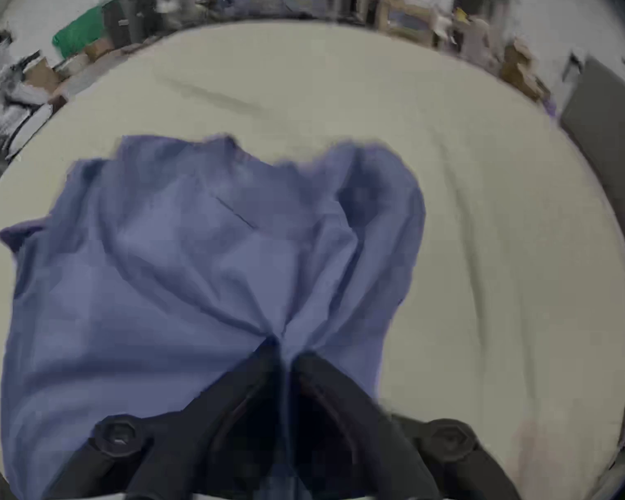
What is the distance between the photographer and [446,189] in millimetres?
219

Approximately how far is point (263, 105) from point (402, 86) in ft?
0.888

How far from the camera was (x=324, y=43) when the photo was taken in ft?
1.505

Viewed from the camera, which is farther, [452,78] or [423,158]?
[452,78]

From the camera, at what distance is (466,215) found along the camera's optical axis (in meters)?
0.207

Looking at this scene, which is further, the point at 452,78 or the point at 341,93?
the point at 452,78

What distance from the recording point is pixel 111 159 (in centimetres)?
19.7

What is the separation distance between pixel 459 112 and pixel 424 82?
0.399 ft

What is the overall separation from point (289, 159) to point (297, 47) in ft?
1.483

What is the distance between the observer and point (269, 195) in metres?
0.196

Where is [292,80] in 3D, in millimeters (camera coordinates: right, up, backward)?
(-24, 267, -304)

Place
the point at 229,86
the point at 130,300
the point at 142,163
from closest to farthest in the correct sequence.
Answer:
the point at 130,300
the point at 142,163
the point at 229,86

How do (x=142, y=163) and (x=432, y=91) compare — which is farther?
(x=432, y=91)

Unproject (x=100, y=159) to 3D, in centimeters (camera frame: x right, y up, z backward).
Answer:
(-26.4, 11.4, -19.6)

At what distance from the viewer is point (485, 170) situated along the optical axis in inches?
9.91

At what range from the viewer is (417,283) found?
18.1cm

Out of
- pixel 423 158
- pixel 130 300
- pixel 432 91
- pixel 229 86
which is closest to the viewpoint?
pixel 130 300

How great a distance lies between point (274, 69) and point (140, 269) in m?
0.382

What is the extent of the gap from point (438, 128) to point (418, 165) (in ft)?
0.393

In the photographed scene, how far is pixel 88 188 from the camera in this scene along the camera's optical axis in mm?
181

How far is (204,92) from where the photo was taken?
27.5cm

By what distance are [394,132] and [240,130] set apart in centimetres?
18.5

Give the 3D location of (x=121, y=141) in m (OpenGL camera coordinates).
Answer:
(-0.250, 0.144, -0.215)
